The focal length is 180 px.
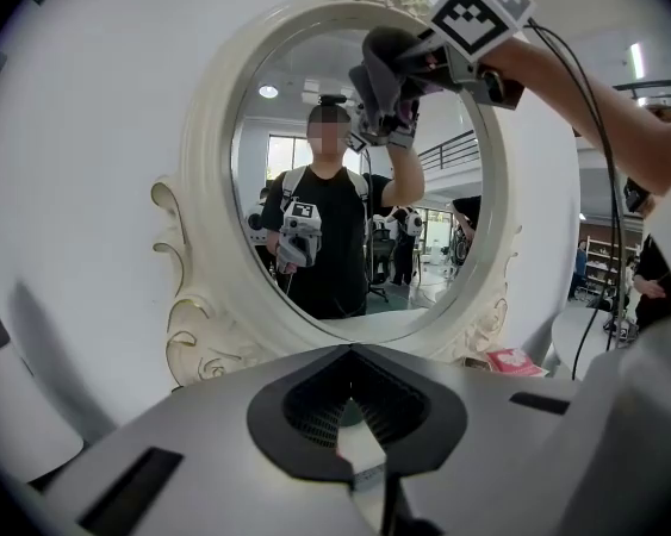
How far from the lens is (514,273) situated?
1.010 feet

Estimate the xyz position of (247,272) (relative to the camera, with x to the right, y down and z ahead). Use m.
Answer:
(-0.092, 0.005, 0.179)

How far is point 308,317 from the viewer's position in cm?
25.1

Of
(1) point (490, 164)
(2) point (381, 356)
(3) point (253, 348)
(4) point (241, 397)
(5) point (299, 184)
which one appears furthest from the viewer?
(5) point (299, 184)

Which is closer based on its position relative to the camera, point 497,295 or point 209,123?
point 209,123

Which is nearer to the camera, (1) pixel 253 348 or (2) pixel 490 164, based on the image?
(1) pixel 253 348

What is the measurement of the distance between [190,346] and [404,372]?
25.1 cm

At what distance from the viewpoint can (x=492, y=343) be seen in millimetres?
324

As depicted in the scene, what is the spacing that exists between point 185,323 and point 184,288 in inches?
1.80

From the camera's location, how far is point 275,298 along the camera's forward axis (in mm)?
212

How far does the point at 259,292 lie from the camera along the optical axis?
0.610ft

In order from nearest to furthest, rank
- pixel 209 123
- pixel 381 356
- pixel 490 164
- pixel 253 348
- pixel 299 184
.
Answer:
pixel 381 356, pixel 209 123, pixel 253 348, pixel 490 164, pixel 299 184

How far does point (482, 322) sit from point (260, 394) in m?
0.422

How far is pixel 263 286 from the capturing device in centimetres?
19.9

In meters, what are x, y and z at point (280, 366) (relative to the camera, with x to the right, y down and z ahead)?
(-0.028, 0.049, 0.083)

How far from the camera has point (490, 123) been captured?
219 millimetres

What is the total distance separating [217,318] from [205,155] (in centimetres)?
17.3

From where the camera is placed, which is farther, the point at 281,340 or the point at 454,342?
the point at 454,342

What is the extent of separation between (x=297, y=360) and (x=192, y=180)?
18.8cm

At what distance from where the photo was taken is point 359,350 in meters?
0.099

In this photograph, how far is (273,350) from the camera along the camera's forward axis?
0.203 metres

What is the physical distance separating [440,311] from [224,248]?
35.6 centimetres

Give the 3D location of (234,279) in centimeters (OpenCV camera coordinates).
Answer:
(-10.4, 1.2, 17.4)
